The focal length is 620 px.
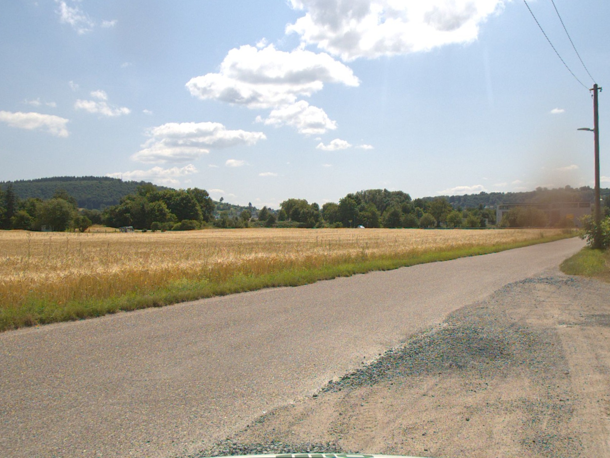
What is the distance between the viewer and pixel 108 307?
31.7ft

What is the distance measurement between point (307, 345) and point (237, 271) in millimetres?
6551

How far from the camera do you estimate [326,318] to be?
956cm

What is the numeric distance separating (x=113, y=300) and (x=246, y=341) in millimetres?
3362

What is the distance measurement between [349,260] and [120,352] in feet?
48.4

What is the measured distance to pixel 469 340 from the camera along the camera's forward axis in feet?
26.1

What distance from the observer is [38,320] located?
851cm

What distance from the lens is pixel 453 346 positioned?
760 centimetres

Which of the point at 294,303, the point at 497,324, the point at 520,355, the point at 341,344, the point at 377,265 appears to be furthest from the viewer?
the point at 377,265

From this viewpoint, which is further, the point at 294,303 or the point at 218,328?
the point at 294,303

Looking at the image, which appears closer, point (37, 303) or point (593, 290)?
point (37, 303)

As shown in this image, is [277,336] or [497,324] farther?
[497,324]

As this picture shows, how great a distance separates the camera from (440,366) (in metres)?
6.56

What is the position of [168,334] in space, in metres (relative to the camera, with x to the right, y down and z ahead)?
(-1.77, 1.31, 7.97)

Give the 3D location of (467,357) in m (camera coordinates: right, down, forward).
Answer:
(1.84, 1.37, 7.00)

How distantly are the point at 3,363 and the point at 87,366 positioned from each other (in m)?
0.88

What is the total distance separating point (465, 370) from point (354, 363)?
1.21 meters

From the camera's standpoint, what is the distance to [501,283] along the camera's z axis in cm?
1557

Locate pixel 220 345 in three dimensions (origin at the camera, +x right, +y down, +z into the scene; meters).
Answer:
(-1.00, 1.32, 7.30)

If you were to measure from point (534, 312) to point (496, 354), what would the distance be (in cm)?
368

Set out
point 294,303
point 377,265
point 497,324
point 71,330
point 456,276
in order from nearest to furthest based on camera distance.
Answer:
point 71,330, point 497,324, point 294,303, point 456,276, point 377,265

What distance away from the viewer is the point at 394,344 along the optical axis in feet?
26.2

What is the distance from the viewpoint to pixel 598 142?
106 feet
